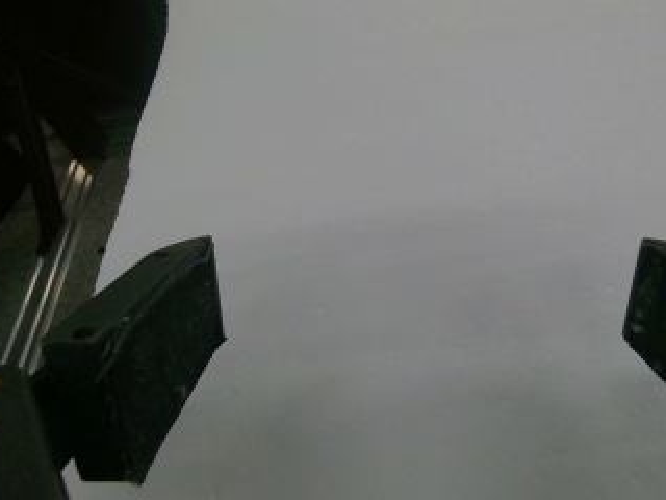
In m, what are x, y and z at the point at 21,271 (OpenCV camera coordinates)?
(-0.703, 0.050, 1.094)

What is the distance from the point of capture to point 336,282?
15.6cm

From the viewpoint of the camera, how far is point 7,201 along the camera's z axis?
107.9cm

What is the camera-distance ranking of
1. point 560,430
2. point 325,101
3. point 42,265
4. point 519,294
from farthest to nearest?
point 42,265
point 325,101
point 519,294
point 560,430

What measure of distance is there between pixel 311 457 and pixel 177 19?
26.2 cm

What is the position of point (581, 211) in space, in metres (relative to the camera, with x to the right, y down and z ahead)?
(0.089, -0.014, 0.153)

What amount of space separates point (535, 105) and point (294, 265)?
125 millimetres

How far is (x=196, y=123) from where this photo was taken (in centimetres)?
21.9

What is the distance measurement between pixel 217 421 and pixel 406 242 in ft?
0.274

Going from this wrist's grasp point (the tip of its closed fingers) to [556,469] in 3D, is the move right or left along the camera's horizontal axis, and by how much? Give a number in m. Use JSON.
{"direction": "right", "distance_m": 0.037}

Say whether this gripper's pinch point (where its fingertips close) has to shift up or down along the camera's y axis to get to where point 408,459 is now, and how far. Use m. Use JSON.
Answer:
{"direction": "down", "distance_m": 0.048}

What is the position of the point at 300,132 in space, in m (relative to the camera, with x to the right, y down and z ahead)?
(-0.014, -0.053, 0.204)

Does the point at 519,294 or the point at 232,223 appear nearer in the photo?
the point at 519,294

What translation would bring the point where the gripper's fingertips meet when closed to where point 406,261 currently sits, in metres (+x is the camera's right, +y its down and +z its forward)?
(0.005, -0.004, 0.043)

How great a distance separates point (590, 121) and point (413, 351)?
0.405 feet

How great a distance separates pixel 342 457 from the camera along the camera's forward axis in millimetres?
123

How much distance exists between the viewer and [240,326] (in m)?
0.153

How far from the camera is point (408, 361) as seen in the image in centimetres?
13.4

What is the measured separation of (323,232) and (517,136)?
0.089 meters

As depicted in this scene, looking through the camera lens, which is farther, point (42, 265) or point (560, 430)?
point (42, 265)

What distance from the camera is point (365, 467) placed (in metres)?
0.120

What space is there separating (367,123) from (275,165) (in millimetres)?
44

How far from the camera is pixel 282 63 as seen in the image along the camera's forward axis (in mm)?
238

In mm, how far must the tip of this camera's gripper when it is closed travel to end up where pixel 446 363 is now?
35

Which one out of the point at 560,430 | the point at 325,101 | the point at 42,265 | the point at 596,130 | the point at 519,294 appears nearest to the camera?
the point at 560,430

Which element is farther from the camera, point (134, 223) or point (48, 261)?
point (48, 261)

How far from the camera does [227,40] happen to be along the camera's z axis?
259 millimetres
